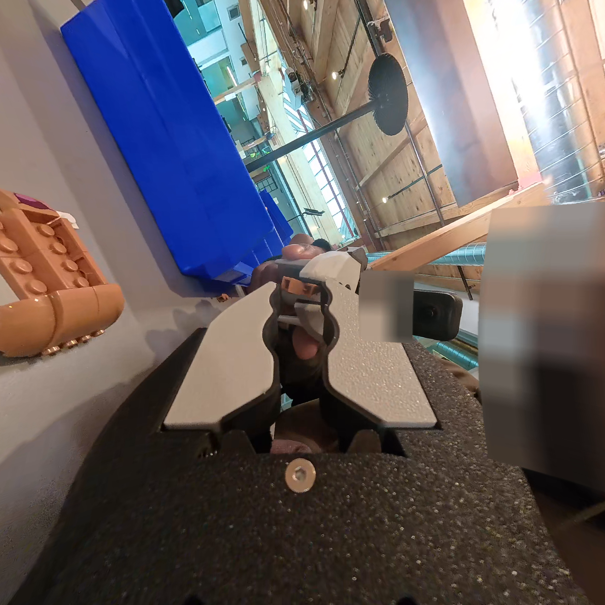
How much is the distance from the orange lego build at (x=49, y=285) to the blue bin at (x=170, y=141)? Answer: About 20.8cm.
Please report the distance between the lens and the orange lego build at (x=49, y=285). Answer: About 9.5cm.
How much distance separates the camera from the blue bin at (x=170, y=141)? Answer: About 24.0cm.
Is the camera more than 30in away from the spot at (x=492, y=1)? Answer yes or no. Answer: Yes.
